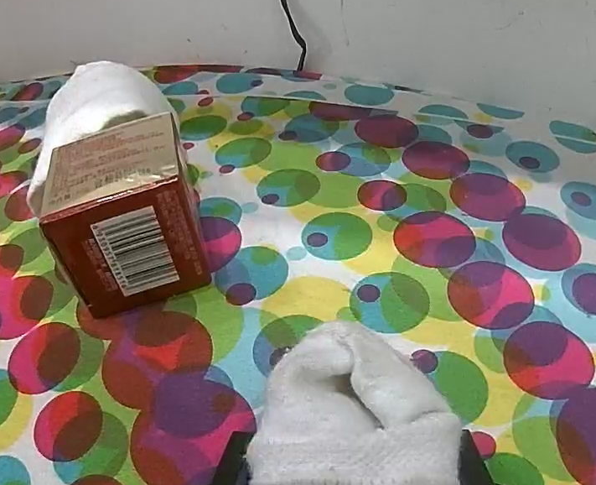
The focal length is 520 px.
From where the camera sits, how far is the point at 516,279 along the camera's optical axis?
6.18 inches

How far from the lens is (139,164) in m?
0.14

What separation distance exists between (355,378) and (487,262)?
0.08 m

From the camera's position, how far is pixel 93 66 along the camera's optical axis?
20.1 cm

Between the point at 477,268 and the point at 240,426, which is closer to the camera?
the point at 240,426

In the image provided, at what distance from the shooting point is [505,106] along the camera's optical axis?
0.24m

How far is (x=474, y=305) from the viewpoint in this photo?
151 mm

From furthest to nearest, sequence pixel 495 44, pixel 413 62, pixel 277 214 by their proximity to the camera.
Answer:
pixel 413 62, pixel 495 44, pixel 277 214

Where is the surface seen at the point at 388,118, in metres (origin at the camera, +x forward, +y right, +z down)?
(0.232, 0.041, -0.058)

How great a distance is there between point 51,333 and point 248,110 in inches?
5.59

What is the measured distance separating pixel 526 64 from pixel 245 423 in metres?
0.21

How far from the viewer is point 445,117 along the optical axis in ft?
0.76

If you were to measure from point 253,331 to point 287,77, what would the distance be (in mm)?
163

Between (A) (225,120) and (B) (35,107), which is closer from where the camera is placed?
(A) (225,120)

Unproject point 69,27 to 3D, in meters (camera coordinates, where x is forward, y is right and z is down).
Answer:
(0.298, -0.152, -0.146)

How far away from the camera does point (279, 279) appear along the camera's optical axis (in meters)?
0.17

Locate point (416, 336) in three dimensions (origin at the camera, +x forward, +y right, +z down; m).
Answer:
(0.144, 0.034, 0.027)

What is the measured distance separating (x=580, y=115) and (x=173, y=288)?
0.687ft

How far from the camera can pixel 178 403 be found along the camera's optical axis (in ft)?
0.45

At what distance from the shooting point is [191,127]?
24.2 cm

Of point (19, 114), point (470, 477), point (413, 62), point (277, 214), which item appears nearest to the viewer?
point (470, 477)

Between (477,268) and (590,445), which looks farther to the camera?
(477,268)
